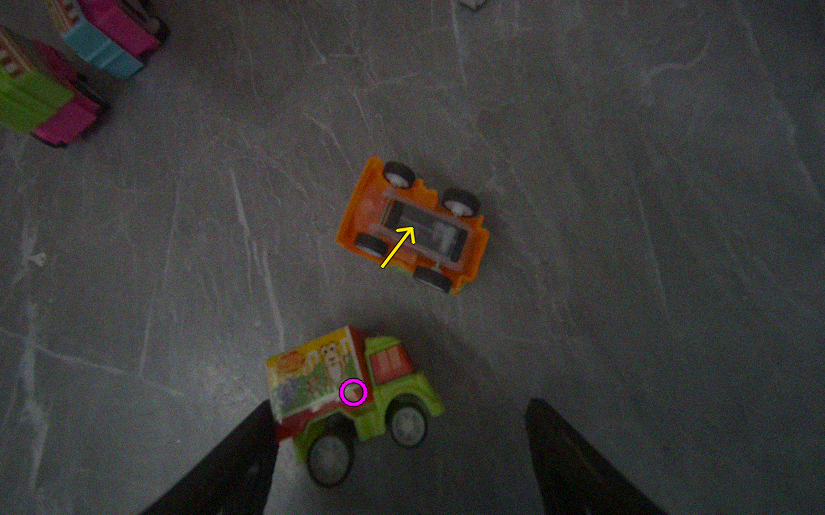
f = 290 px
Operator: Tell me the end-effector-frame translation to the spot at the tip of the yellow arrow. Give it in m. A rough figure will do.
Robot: The move is 0.00 meters right, 0.05 meters up and 0.03 meters forward.
